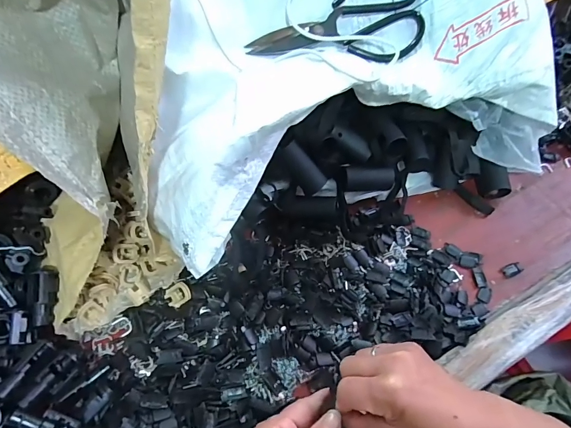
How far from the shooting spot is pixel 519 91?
1.354 feet

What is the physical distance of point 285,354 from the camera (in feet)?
1.135

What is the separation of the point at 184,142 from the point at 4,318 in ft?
0.767

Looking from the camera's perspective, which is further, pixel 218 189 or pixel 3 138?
pixel 218 189

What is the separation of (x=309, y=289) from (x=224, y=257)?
0.104 meters

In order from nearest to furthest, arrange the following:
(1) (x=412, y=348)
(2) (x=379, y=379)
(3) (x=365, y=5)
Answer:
(2) (x=379, y=379), (1) (x=412, y=348), (3) (x=365, y=5)

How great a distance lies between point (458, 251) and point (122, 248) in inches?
15.17

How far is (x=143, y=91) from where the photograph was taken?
0.267 metres

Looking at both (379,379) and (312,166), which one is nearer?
(379,379)

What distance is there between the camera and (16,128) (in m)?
0.271

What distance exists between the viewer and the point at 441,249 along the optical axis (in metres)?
0.424

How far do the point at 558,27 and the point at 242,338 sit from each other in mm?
570

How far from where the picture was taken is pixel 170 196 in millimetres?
337

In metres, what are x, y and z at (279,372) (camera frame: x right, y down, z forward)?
(-0.006, 0.158, 0.340)

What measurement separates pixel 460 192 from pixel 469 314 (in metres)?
0.164

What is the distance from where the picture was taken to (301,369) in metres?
0.348

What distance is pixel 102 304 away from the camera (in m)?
0.369

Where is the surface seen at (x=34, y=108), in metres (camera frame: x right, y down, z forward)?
(-0.198, -0.082, 0.287)

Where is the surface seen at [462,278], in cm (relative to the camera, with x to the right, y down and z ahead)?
(20.6, 7.7, 40.8)

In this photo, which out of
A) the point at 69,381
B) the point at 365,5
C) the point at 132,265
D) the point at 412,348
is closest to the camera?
the point at 412,348

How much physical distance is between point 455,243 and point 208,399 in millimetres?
335

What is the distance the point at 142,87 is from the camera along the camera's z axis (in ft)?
0.872

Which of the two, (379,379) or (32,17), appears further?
(32,17)
